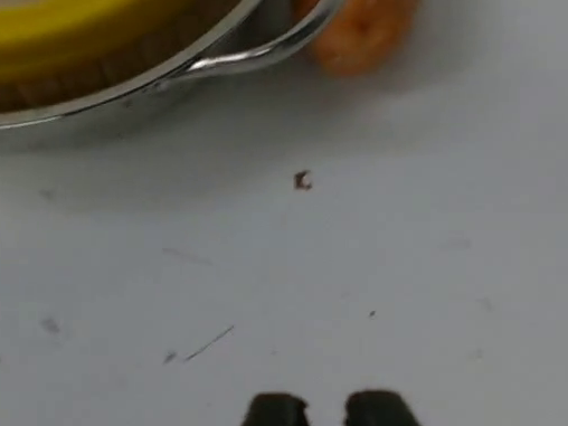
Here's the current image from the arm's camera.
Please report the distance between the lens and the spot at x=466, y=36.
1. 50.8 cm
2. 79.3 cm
1
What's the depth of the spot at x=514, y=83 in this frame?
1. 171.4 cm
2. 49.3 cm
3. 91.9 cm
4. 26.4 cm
2
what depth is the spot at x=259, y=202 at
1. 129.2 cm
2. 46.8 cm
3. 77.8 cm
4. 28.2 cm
2
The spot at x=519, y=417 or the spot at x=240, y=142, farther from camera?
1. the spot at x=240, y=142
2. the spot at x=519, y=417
1
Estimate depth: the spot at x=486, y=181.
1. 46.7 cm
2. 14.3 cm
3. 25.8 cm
1
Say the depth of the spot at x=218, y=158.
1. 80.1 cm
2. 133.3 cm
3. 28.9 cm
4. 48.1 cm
4
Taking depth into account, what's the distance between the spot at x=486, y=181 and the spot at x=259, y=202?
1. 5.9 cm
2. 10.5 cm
2
